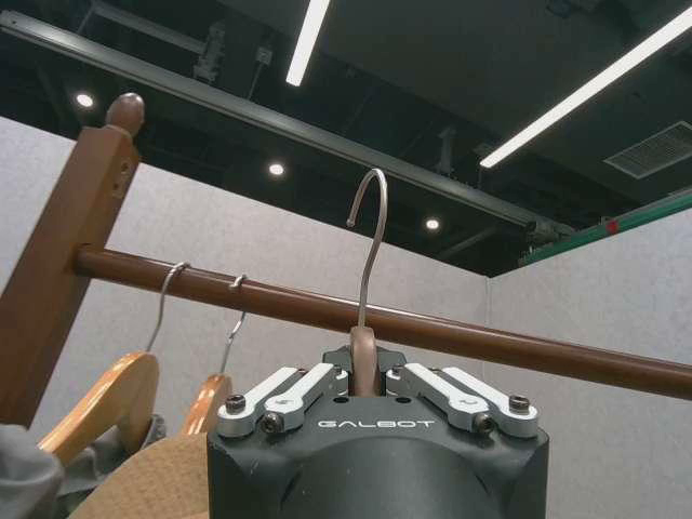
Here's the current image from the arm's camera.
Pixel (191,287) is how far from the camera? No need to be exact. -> ~0.29 m
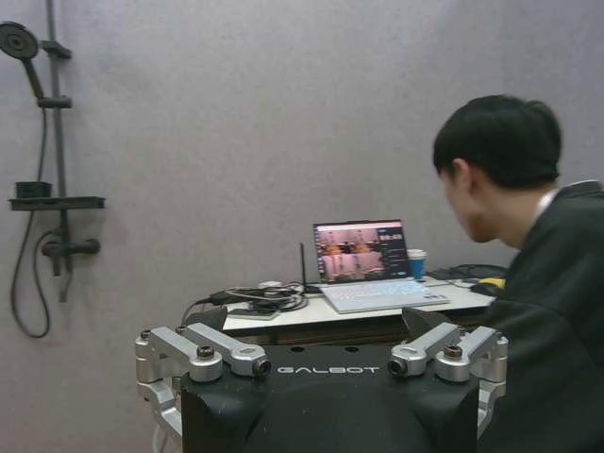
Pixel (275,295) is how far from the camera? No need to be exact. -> ~1.22 m
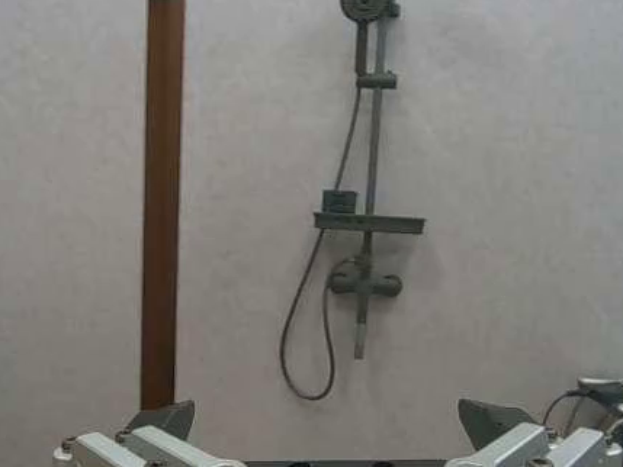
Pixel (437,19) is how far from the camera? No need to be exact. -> ~1.50 m
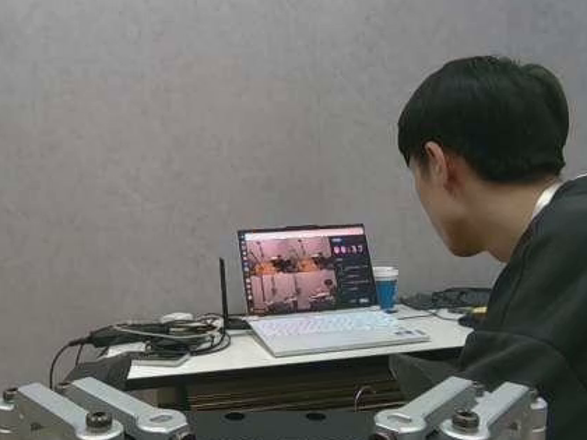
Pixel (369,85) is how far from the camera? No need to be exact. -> ~1.65 m
